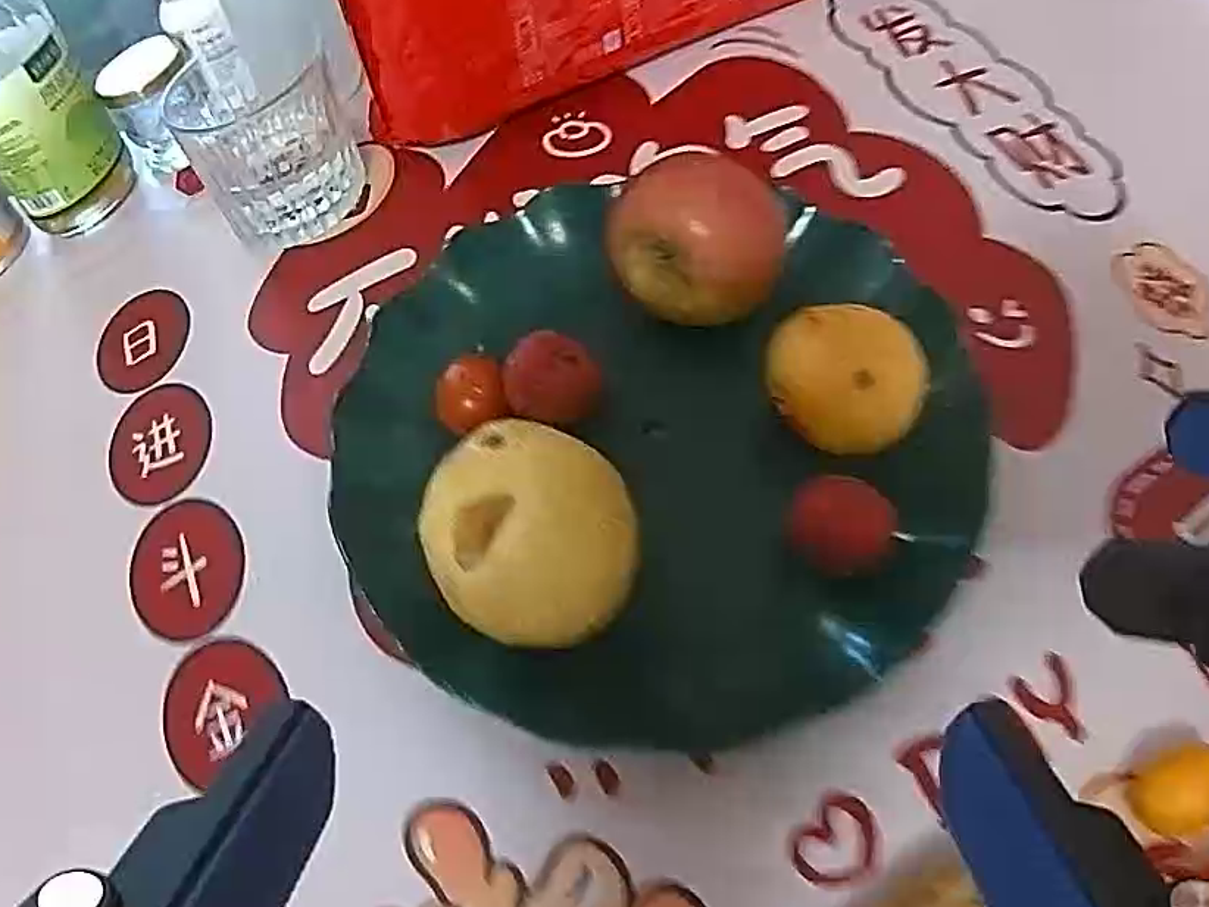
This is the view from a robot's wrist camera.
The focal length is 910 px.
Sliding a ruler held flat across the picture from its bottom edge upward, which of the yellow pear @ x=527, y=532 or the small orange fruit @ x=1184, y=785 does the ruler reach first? the small orange fruit
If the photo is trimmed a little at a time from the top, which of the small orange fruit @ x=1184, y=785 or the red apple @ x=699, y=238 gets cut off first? the red apple
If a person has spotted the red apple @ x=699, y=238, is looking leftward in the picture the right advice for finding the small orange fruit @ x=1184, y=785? no
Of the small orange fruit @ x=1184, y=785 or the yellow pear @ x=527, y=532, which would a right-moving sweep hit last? the small orange fruit
